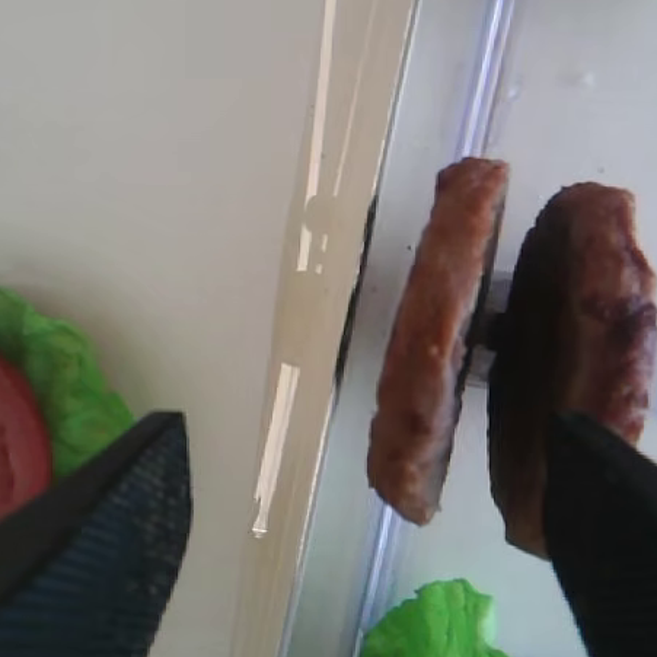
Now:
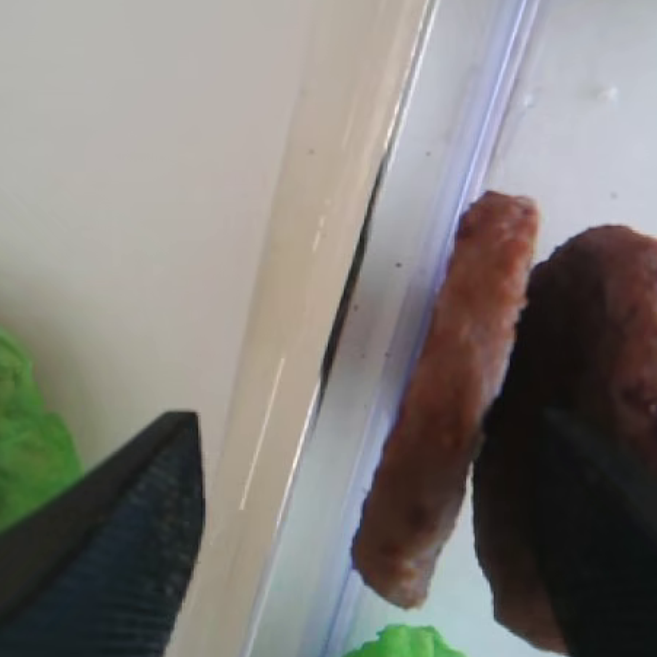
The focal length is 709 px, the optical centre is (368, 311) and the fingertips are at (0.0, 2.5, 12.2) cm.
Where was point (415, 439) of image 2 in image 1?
[405, 353]
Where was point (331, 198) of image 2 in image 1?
[337, 191]
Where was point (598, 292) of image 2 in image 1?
[566, 234]
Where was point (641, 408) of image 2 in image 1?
[597, 315]
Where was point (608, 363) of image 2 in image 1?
[574, 288]
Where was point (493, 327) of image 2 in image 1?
[465, 255]
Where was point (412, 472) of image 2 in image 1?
[406, 383]
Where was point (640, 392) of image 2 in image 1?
[595, 301]
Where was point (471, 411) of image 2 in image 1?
[450, 324]
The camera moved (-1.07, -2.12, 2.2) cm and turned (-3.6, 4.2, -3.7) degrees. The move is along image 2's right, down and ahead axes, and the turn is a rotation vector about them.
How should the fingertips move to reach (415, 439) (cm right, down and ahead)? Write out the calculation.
Match in image 1: (405, 353)
Lens distortion: small
Corrected for the turn = (405, 353) rotated by (3.6, -4.2, 3.7) degrees = (352, 309)
Shift in y = 309 - 439 = -130 px
Pixels from centre = 309 - 311 = -2 px
Depth = (focal length × move down - pixels from centre × move ahead) / shift = (709 × (-2.12) - (-2) × 2.2) / (-130) = (-1503.08 - (-4.4)) / (-130) = -1498.68 / (-130) = 11.5 cm
Right of the camera = (x - centre x) × depth / focal length = (415 - 368) × 11.5 / 709 = 0.8 cm
Down from the camera = (y - centre y) × depth / focal length = (439 - 311) × 11.5 / 709 = 2.1 cm
From the fingertips = (right, down, depth) - fingertips = (0.8, 2.1, 11.5) - (0.0, 2.5, 12.2) = (0.8, -0.4, -0.7) cm
Between the fingers? yes
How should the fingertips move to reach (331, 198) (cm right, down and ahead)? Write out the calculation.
Match in image 1: (337, 191)
Lens distortion: small
Corrected for the turn = (337, 191) rotated by (3.6, -4.2, 3.7) degrees = (293, 140)
Shift in y = 140 - 198 = -58 px
Pixels from centre = 140 - 311 = -171 px
Depth = (focal length × move down - pixels from centre × move ahead) / shift = (709 × (-2.12) - (-171) × 2.2) / (-58) = (-1503.08 - (-376.2)) / (-58) = -1126.88 / (-58) = 19.4 cm
Right of the camera = (x - centre x) × depth / focal length = (331 - 368) × 19.4 / 709 = -1.0 cm
Down from the camera = (y - centre y) × depth / focal length = (198 - 311) × 19.4 / 709 = -3.1 cm
From the fingertips = (right, down, depth) - fingertips = (-1.0, -3.1, 19.4) - (0.0, 2.5, 12.2) = (-1.0, -5.6, 7.2) cm
Between the fingers? no
